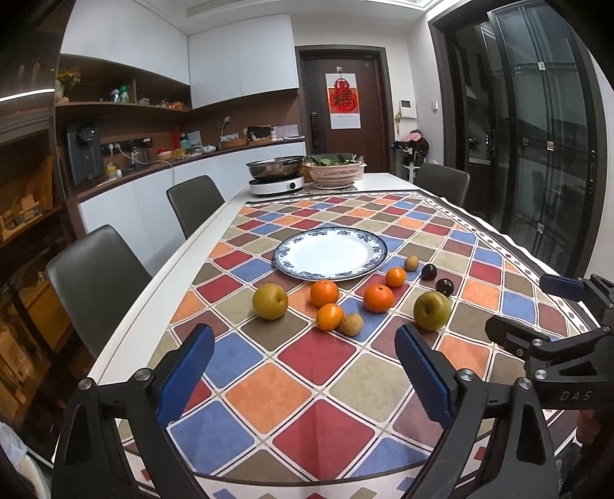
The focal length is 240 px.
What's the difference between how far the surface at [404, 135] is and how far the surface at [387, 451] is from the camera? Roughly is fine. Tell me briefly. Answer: Just about 2.0 metres.
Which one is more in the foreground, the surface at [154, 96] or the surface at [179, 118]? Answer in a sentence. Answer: It's the surface at [154, 96].
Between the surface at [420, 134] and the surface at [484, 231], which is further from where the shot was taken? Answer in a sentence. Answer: That's the surface at [420, 134].
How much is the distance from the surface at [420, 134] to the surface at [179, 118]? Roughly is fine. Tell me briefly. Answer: approx 2.5 metres
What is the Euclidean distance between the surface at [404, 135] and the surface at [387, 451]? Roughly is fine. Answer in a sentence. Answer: My estimate is 2.7 metres.
